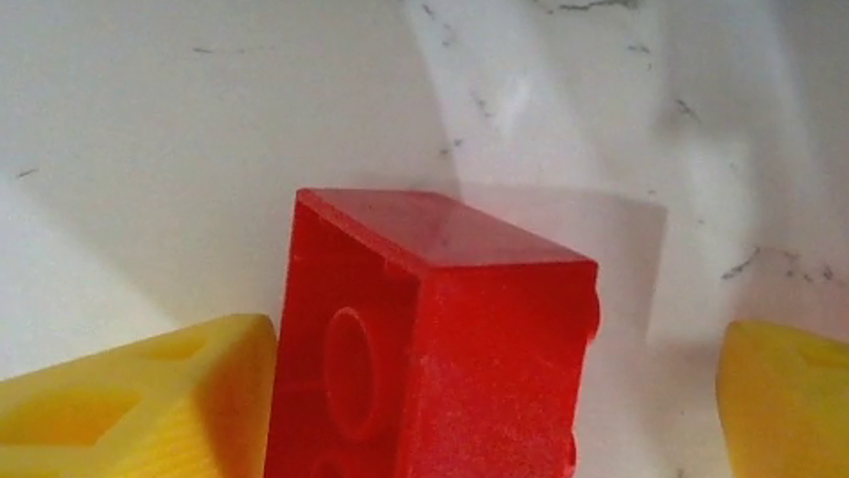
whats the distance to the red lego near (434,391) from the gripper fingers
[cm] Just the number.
2.9

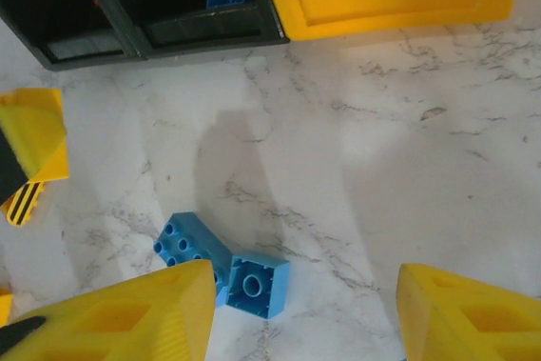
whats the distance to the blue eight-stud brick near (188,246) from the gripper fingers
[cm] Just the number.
17.6

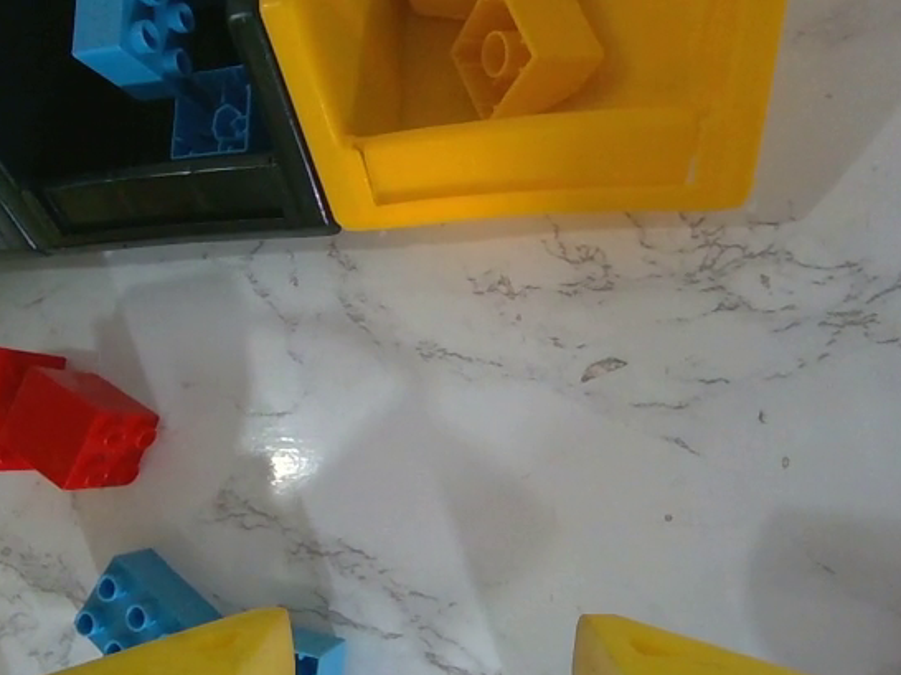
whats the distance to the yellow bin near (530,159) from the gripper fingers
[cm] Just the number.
13.6

